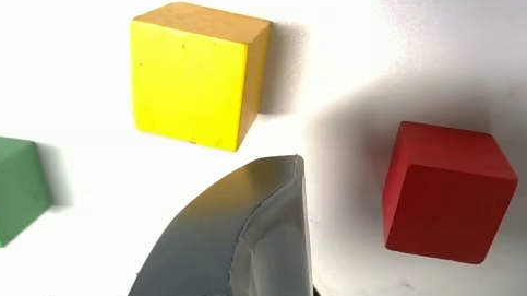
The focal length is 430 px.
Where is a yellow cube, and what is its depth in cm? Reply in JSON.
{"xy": [198, 57], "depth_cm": 14.2}
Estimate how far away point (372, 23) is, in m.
0.166
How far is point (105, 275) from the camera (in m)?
0.265
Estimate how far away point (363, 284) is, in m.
0.239
